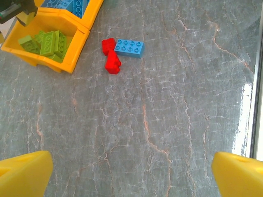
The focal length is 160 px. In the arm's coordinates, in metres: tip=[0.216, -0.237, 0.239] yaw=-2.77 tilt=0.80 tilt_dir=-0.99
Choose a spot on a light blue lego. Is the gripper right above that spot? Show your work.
Light blue lego: at (129, 46)
Spot straight below the gripper: (159, 154)
Error right in the picture ≈ -0.049 m
Error up in the picture ≈ 0.234 m
Picture right, in the arm's axes = (cos(yaw), sin(yaw)) = (cos(-2.77), sin(-2.77)) = (-0.932, -0.363)
Picture up, in the arm's axes = (-sin(yaw), cos(yaw)) = (0.363, -0.932)
Move = error right × picture right + error up × picture up = -0.049 × (-0.932, -0.363) + 0.234 × (0.363, -0.932) = (0.131, -0.200) m
New position = tip + move = (0.216, -0.237) + (0.131, -0.200) = (0.347, -0.437) m
Length of the move = √(0.131² + (-0.200)²) = 0.239 m
Lined up (within 0.02 m)? 0.239 ≥ 0.02, so no
